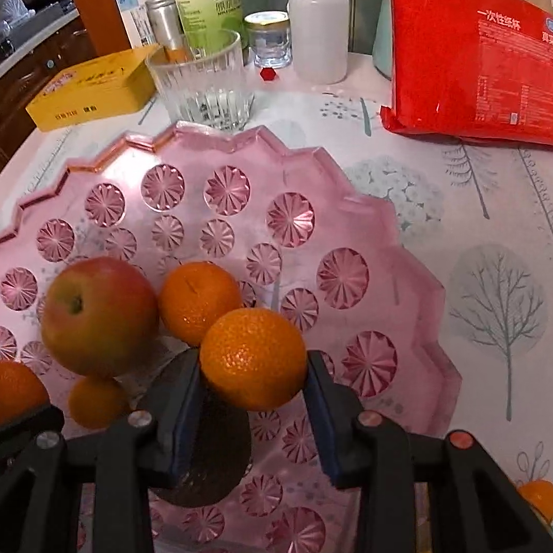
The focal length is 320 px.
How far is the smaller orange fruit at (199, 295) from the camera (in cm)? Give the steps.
Actual span: about 4.2 cm
Edges: (165, 326), (226, 271)
Apparent span = sqrt((226 - 165)^2 + (326 - 271)^2) = 82 px
Distance from the camera = focal length * actual span / apparent span = 320 * 4.2 / 82 = 16.4 cm
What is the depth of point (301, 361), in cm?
10.7
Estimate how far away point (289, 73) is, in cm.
31.2
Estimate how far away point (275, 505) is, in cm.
11.5
